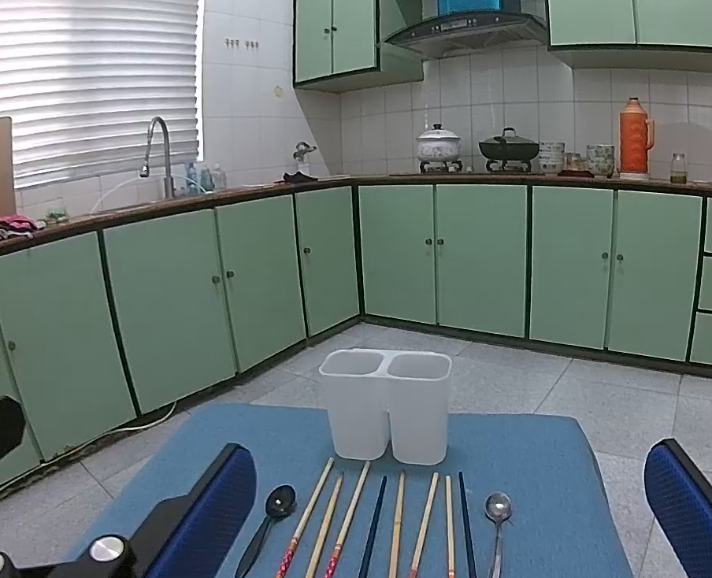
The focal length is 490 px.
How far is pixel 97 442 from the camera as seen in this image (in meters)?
1.516

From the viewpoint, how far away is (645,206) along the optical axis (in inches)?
62.87

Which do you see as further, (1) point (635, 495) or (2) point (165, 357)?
(2) point (165, 357)

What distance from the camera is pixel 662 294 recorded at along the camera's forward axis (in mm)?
1627

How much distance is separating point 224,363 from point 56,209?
989 millimetres

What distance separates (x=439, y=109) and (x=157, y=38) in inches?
63.36

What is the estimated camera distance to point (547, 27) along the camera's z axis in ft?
5.762

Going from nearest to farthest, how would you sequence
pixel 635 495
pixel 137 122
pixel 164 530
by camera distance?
pixel 164 530
pixel 635 495
pixel 137 122

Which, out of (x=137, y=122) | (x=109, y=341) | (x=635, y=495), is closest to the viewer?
(x=635, y=495)

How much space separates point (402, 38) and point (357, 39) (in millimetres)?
291

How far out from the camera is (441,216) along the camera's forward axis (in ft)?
7.196

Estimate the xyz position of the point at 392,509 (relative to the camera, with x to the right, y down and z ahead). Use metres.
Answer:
(0.032, 0.234, 0.479)

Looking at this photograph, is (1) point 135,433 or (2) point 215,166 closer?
(1) point 135,433

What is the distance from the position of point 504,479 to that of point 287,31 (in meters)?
2.800

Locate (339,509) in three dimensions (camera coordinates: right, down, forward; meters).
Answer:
(-0.026, 0.237, 0.489)

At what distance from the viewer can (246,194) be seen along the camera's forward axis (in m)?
1.932

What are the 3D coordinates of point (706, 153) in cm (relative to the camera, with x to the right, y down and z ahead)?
(162.1, -67.5, 179.2)

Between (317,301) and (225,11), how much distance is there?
5.387 feet

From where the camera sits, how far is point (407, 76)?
2581mm

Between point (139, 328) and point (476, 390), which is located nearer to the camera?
point (139, 328)

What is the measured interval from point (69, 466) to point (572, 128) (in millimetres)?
2662

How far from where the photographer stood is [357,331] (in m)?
2.518

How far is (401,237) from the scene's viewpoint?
2364 mm
